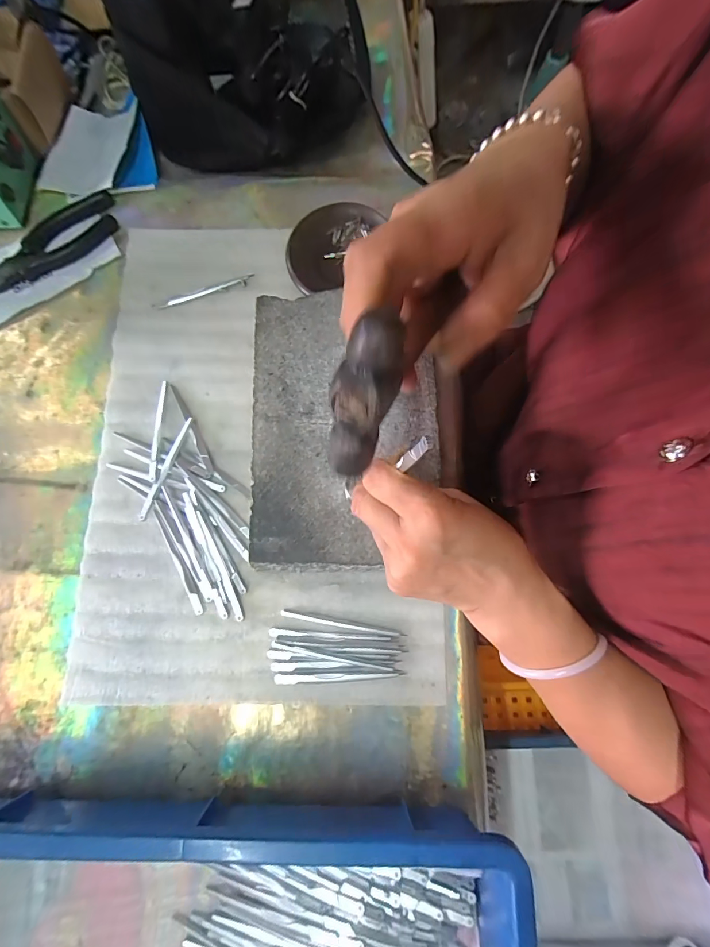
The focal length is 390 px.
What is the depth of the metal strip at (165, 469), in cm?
36.1
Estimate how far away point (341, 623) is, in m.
0.335
